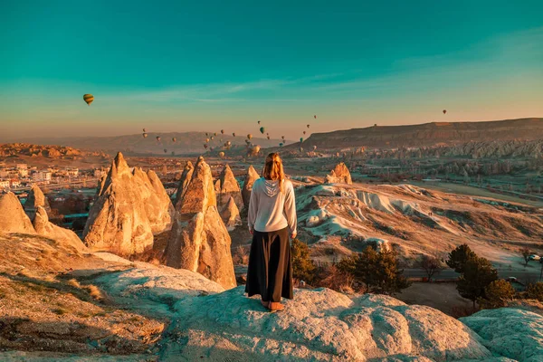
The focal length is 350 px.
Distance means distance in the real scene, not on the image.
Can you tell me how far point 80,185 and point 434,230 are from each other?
6952 cm

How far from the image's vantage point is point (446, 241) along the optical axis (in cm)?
3306

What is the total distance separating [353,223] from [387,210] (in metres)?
8.56

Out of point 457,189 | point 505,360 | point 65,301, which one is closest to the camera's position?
point 505,360

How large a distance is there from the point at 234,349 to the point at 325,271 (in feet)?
61.3

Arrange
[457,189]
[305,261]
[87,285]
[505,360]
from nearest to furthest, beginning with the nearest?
[505,360] → [87,285] → [305,261] → [457,189]

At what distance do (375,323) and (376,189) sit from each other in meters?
46.7

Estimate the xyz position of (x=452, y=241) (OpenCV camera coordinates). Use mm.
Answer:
(17229, 5743, 33156)

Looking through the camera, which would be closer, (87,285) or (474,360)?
(474,360)

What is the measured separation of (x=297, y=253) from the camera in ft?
66.7

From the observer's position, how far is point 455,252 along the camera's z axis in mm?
23969

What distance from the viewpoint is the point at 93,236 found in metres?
17.3

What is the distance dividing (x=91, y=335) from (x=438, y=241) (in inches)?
1328

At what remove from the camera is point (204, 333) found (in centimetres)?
477

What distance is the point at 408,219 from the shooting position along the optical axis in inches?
1538

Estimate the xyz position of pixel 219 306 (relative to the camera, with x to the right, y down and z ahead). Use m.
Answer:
(-0.81, 1.94, 5.39)

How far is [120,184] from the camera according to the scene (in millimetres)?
19250

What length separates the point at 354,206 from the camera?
1558 inches

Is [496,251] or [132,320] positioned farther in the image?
[496,251]

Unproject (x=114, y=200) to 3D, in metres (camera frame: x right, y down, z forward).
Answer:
(-8.18, 1.01, 18.11)

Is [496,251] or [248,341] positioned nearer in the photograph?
[248,341]

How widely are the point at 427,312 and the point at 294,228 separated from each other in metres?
2.62

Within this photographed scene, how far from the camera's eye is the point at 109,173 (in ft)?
67.4
